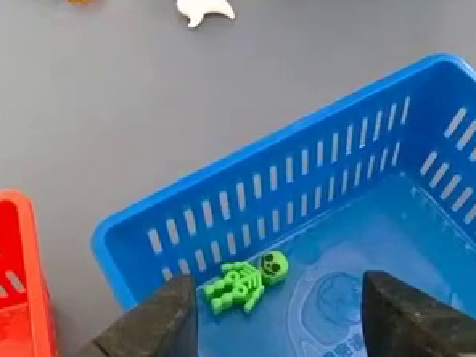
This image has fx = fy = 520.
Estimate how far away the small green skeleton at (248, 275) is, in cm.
20.8
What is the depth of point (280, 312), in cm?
20.6
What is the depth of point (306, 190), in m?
0.210
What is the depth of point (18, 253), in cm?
18.8
